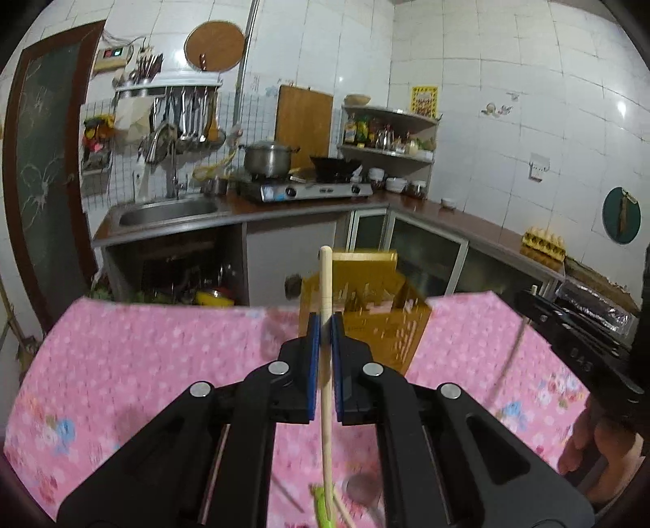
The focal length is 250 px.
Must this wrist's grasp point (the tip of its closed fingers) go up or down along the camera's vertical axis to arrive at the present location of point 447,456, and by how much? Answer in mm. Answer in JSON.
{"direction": "down", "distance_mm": 17}

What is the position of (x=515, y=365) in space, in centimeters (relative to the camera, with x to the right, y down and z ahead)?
(35.8, 20.1, 33.7)

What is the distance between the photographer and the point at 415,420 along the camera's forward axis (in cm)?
5.4

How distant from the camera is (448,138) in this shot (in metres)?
1.580

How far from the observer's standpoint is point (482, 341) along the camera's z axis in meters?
0.404

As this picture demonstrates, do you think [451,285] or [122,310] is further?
[451,285]

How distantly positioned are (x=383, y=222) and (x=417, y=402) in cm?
152.8

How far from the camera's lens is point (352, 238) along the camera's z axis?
1406 millimetres

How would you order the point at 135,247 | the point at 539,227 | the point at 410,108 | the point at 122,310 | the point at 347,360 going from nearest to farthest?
the point at 347,360
the point at 122,310
the point at 135,247
the point at 539,227
the point at 410,108

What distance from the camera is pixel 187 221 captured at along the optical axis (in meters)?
0.811

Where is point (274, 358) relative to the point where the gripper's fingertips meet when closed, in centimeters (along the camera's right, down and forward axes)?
(-7.4, 11.3, 21.6)

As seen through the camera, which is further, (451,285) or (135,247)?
(451,285)

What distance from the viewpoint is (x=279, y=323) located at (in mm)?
419

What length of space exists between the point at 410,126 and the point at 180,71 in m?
1.663

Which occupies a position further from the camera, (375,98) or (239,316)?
(375,98)

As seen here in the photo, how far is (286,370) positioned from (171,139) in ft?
4.143

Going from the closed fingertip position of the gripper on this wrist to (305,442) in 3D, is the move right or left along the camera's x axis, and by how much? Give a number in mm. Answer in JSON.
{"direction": "left", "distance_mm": 22}

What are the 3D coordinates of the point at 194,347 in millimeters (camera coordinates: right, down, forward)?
(-202, 137, 335)

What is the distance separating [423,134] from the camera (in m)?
1.706

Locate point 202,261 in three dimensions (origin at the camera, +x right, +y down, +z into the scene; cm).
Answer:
(-70.8, 1.6, 132.9)

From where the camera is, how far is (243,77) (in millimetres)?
1131

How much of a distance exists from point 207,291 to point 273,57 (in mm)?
1464

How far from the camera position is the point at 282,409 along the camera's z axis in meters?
0.064

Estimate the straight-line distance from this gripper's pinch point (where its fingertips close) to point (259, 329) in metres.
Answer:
0.301

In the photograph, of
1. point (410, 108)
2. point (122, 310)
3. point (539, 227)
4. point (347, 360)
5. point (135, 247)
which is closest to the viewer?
point (347, 360)

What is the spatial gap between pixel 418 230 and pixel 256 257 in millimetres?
902

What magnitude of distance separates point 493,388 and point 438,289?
1.122m
